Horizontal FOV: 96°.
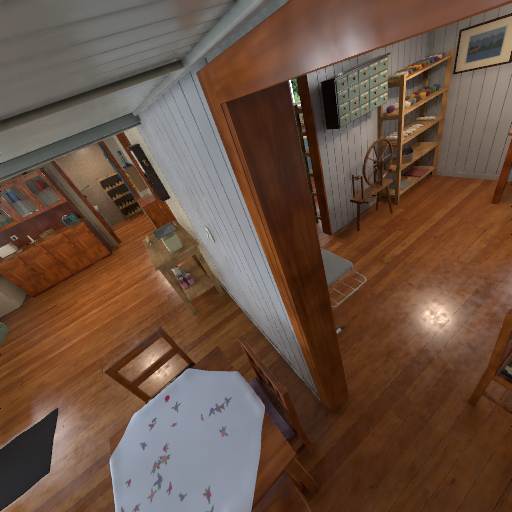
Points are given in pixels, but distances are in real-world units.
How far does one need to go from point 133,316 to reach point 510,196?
4889 millimetres

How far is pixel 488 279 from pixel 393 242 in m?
0.88

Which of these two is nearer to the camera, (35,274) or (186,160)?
(186,160)

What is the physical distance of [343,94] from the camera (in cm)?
215.8

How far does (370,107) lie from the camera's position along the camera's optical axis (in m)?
2.40

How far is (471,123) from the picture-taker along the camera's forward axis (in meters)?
2.83

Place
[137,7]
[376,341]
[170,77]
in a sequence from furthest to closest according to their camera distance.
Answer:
[376,341] > [170,77] > [137,7]

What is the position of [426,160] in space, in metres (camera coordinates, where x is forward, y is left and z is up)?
(3.460, -2.582, 1.446)

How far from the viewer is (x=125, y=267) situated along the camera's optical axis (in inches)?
172.64

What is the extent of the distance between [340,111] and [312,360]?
226.3 cm

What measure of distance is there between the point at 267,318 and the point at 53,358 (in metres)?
3.18

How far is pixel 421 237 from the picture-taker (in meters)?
2.58

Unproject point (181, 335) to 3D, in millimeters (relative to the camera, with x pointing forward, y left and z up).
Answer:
(2594, 846, -903)

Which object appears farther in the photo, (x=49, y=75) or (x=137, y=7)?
(x=49, y=75)

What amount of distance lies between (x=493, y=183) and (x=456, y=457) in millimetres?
3233

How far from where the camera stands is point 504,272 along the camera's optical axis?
197.4cm

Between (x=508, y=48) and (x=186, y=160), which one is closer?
(x=186, y=160)

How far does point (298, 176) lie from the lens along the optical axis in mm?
674

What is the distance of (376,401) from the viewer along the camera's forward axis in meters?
1.57

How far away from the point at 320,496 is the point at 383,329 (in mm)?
1206

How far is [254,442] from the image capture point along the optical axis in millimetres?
975

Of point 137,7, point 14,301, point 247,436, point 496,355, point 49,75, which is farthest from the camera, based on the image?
point 14,301

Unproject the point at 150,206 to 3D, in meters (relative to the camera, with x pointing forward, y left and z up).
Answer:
(4.522, 2.088, 0.980)
